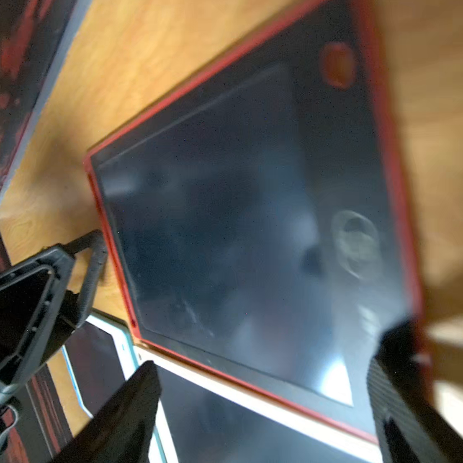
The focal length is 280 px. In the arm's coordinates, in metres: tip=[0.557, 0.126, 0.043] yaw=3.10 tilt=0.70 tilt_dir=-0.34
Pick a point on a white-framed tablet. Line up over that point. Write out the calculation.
White-framed tablet: pixel (99, 354)
Going straight down, the gripper lands at: (295, 331)
Gap right in the image ≈ -0.248 m
Gap up in the image ≈ -0.150 m
Image right, in the arm's axes = (cos(yaw), sin(yaw)) = (cos(3.10), sin(3.10)) = (-0.999, 0.042)
Image up, in the arm's axes = (-sin(yaw), cos(yaw)) = (-0.042, -0.999)
Move = gap right · image right + gap up · image up = -0.248 · (-0.999, 0.042) + (-0.150) · (-0.042, -0.999) = (0.254, 0.139) m
New position = tip + move = (0.557, 0.126) + (0.254, 0.139) = (0.811, 0.265) m
Distance to move = √(0.254² + 0.139²) = 0.290 m
Already lined up (within 0.02 m)? 0.290 ≥ 0.02, so no
